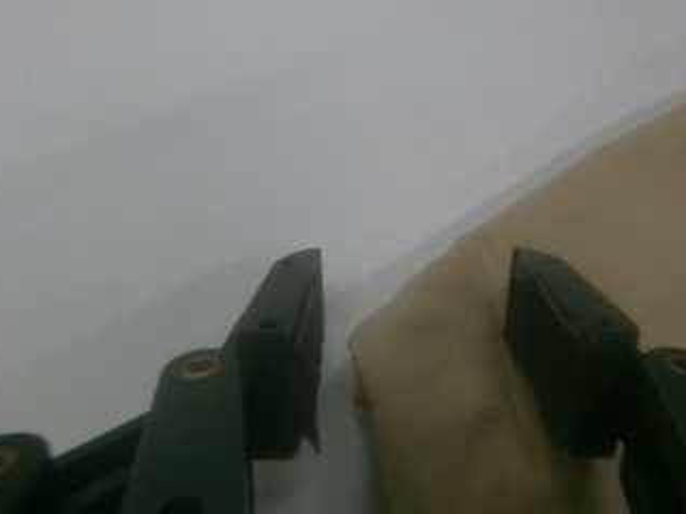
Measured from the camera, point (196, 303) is 11.3 cm away.
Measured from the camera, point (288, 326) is 7.2 cm away.
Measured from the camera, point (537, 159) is 15.3 cm away.
